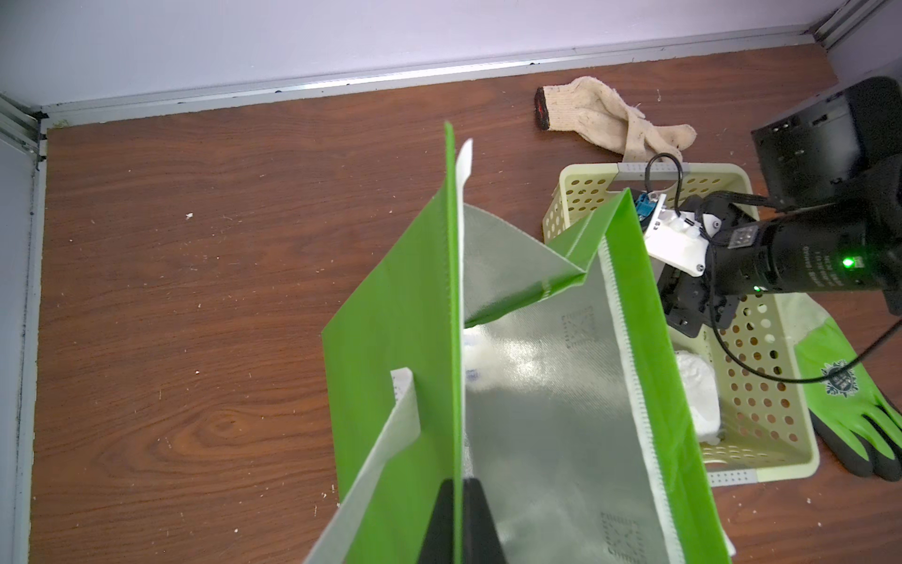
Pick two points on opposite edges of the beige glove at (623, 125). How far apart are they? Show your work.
True size ≈ 21.2 cm
Edge pixels: (537, 91), (683, 149)
Size in the image = √((683 - 537)² + (149 - 91)²) = 157 px
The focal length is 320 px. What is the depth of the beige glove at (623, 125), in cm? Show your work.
Distance from the camera = focal length × true size / size in the image = 320 × 21.2 / 157 = 43.2 cm
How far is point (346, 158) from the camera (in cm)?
41.2
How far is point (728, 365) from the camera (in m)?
0.363
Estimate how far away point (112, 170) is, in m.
0.387
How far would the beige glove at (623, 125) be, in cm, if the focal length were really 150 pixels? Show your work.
Distance from the camera = focal length × true size / size in the image = 150 × 21.2 / 157 = 20.3 cm
